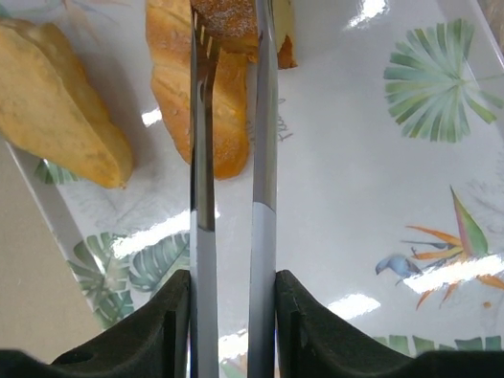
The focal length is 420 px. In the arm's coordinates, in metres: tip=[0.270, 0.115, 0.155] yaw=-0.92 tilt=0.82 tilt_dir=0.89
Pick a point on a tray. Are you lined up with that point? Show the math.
Tray: pixel (435, 244)
Going straight down, the gripper lands at: (287, 239)
Gap right in the picture ~ 0.093 m
Gap up in the picture ~ -0.002 m
Picture right, in the arm's axes = (cos(yaw), sin(yaw)) = (cos(-0.92), sin(-0.92)) = (0.606, -0.796)
Picture up, in the arm's axes = (-sin(yaw), cos(yaw)) = (0.796, 0.606)
Move = gap right * picture right + gap up * picture up = 0.093 * (0.606, -0.796) + (-0.002) * (0.796, 0.606) = (0.055, -0.075) m
Target = tip + move = (0.270, 0.115) + (0.055, -0.075) = (0.325, 0.040) m
Length of the move = sqrt(0.055**2 + (-0.075)**2) = 0.093 m
Lined up (within 0.02 m)? 0.093 >= 0.02, so no
